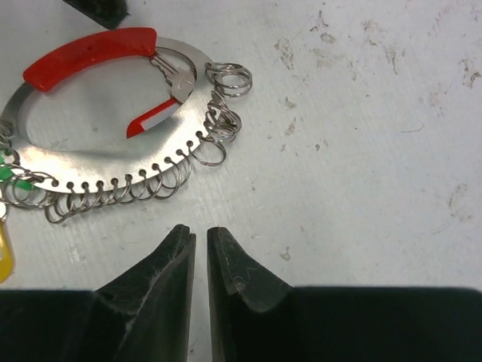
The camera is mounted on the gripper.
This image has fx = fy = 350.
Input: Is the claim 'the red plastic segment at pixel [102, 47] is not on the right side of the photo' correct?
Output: Yes.
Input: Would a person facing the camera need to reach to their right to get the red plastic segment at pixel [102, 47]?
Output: Yes.
